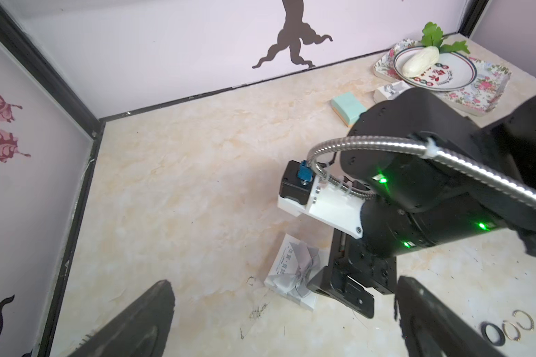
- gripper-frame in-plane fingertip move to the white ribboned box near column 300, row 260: Right: 3 cm; down: 18 cm.
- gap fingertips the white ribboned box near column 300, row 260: 25 cm.
